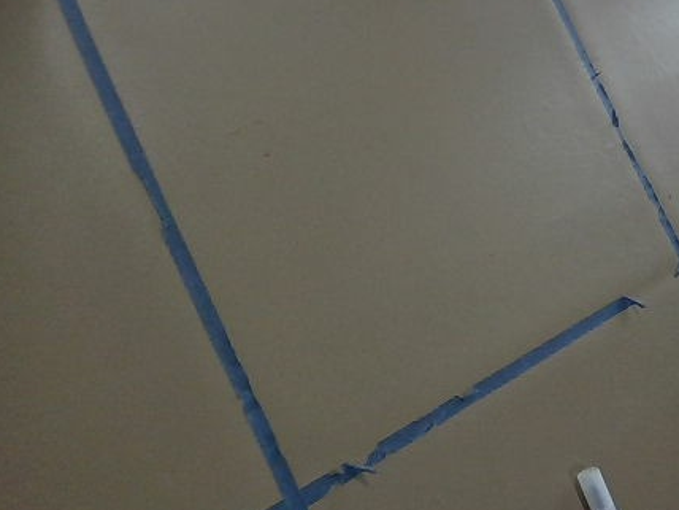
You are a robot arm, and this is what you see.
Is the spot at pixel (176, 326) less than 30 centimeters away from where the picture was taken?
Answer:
no
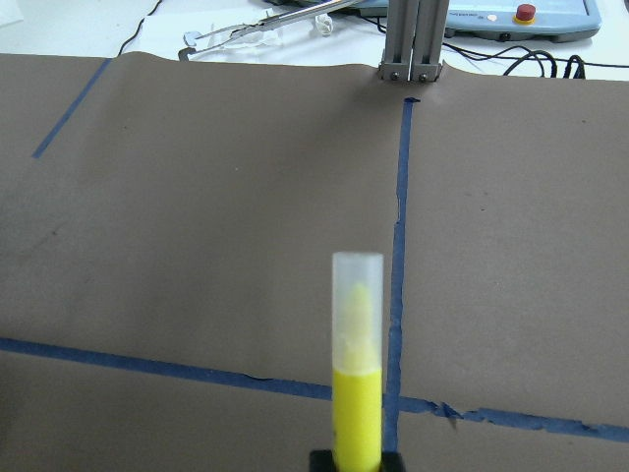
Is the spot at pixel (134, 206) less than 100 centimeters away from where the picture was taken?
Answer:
yes
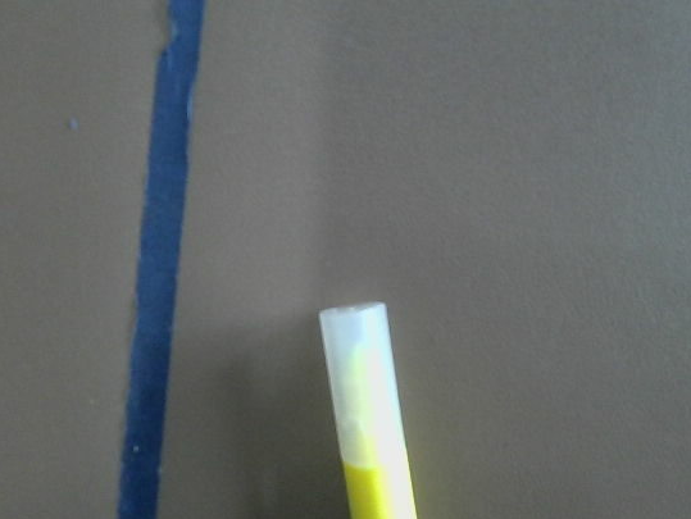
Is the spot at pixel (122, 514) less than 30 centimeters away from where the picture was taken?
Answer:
yes
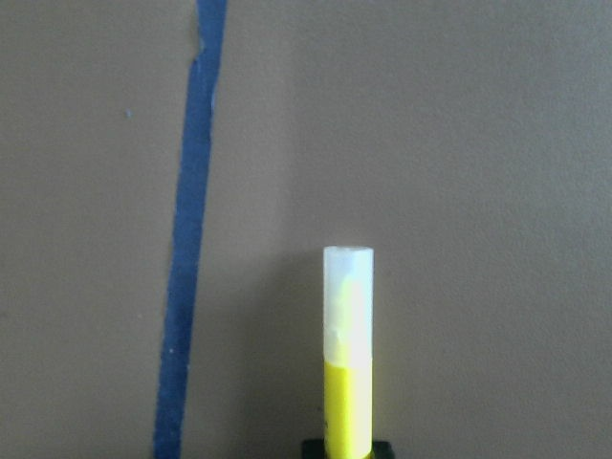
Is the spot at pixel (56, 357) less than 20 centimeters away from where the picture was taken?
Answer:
yes
